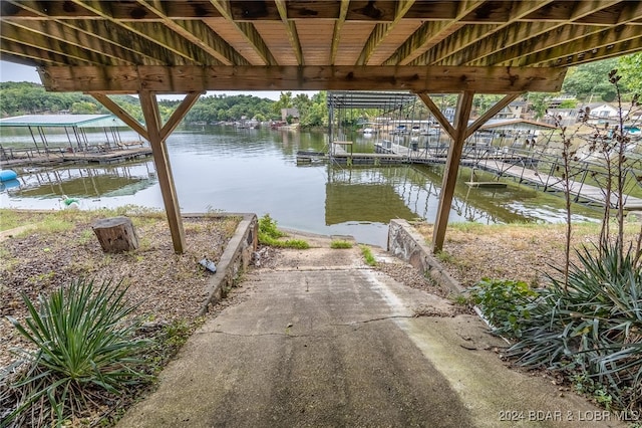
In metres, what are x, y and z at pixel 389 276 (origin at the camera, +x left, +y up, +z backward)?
(-1.11, -1.01, -4.28)

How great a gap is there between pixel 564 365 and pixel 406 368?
103 centimetres

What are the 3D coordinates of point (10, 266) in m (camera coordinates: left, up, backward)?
(3.91, -0.66, -3.33)

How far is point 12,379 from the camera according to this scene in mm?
1510

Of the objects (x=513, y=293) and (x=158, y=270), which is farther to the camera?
(x=158, y=270)

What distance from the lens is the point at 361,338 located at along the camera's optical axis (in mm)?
2275

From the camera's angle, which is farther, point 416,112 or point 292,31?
point 416,112

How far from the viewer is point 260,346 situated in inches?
85.5

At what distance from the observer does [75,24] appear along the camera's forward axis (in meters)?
2.11

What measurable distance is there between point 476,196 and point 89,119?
2320 cm

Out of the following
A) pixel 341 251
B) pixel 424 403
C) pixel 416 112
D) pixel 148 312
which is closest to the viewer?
pixel 424 403

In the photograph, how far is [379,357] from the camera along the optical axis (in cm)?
201

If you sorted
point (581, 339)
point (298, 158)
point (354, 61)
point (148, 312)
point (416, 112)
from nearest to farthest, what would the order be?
point (581, 339), point (148, 312), point (354, 61), point (298, 158), point (416, 112)

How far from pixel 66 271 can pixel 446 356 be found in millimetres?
4371

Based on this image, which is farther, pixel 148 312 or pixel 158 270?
pixel 158 270

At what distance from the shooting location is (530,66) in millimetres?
3295

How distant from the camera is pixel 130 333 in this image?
2.03 m

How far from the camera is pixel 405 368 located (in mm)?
1886

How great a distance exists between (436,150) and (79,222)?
1964cm

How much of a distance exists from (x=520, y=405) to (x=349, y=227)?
25.0 feet

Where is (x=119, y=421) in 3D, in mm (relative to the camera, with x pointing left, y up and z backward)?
(1094, -1127, -1441)

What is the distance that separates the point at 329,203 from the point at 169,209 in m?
8.18

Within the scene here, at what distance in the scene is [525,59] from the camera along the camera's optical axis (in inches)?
127
